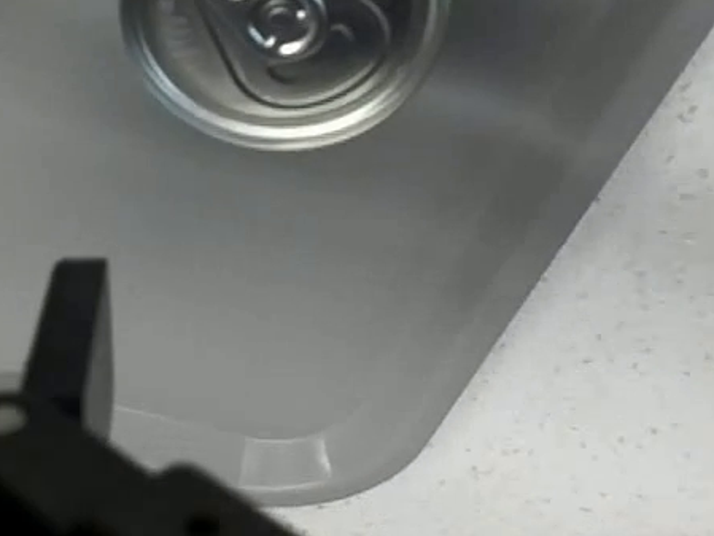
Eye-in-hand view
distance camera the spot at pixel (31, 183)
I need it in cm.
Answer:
33.2 cm.
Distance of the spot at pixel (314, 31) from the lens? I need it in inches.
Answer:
6.9 in.
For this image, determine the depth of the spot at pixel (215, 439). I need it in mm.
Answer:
401 mm.
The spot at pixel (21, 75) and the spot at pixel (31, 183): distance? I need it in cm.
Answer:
3.8 cm.
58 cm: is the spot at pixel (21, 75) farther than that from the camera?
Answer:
No.
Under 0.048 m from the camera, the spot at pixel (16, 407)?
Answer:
No.
